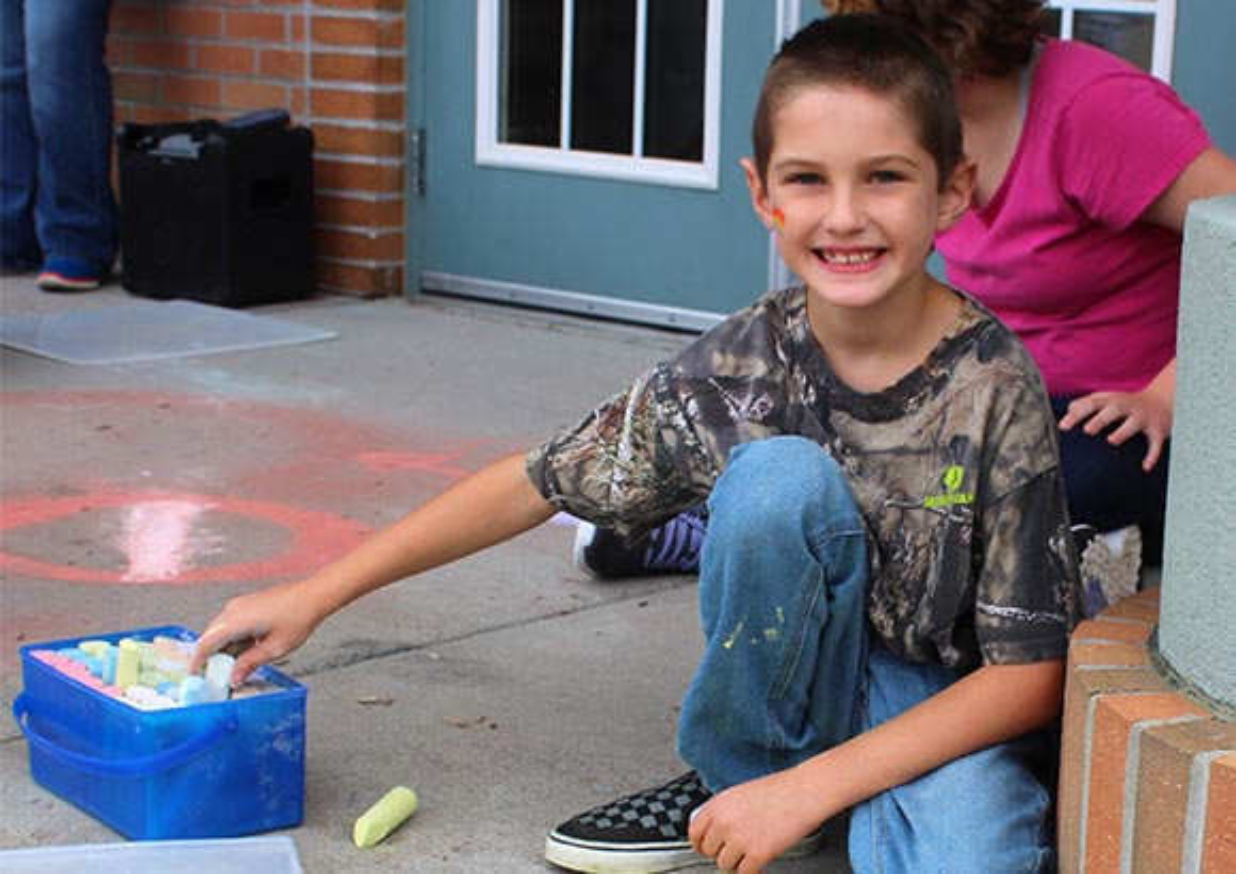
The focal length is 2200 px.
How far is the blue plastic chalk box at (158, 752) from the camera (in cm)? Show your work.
Opposite edges: (12, 715), (306, 715)
Real size ≈ 35.0 cm
Size in pixels = 306 − 12 = 294 px
Distance from the camera = focal length × real size ÷ size in pixels = 2200 × 35.0 ÷ 294 = 261.9 cm
